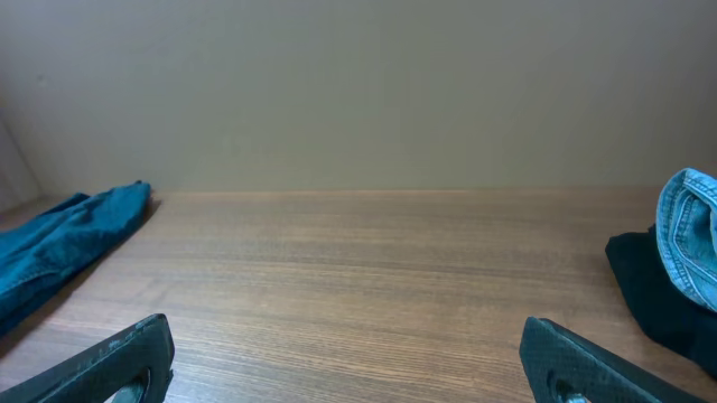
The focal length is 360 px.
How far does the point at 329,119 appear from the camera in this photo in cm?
61.2

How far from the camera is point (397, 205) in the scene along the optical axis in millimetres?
583

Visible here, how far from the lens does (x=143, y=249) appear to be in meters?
0.565

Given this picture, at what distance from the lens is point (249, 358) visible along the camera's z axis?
1.103ft

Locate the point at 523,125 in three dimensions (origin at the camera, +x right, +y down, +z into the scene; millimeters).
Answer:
(251, -111, 537)

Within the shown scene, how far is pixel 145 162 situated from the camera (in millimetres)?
768

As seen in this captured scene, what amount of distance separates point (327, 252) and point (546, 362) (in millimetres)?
410

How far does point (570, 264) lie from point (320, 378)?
0.291 metres

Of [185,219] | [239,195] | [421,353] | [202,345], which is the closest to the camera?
[421,353]

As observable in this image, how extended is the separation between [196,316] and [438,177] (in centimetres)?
41.5

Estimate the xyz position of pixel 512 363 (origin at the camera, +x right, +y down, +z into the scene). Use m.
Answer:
(0.129, 0.133, 0.294)

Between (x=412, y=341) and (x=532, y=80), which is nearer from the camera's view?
(x=412, y=341)

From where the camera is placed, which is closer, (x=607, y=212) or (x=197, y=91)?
(x=607, y=212)

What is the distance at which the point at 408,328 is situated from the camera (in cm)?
34.4

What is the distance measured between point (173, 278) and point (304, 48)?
38.7cm

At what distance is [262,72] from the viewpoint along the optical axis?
1.977 feet

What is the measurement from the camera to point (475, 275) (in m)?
0.399
